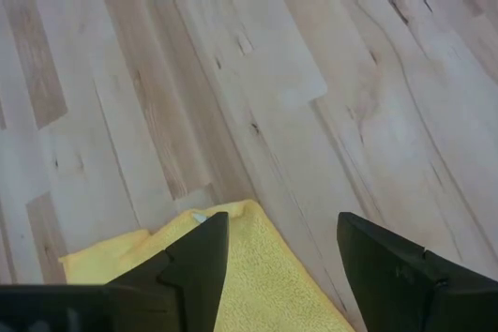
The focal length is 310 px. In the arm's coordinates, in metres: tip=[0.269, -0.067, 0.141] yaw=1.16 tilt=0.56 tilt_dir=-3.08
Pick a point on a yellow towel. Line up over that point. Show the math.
Yellow towel: at (275, 304)
Spot straight below the gripper: (317, 216)
Offset right in the image: about -0.037 m
Offset up in the image: about -0.073 m
Image right, in the arm's axes = (cos(yaw), sin(yaw)) = (cos(1.16), sin(1.16)) = (0.399, 0.917)
Image up, in the arm's axes = (-sin(yaw), cos(yaw)) = (-0.917, 0.399)
Move = offset right * image right + offset up * image up = -0.037 * (0.399, 0.917) + (-0.073) * (-0.917, 0.399) = (0.052, -0.063) m
Goal = tip + move = (0.269, -0.067) + (0.052, -0.063) = (0.321, -0.130) m
Length of the move = sqrt(0.052^2 + (-0.063)^2) = 0.082 m
Already lined up (within 0.02 m)? 0.082 >= 0.02, so no
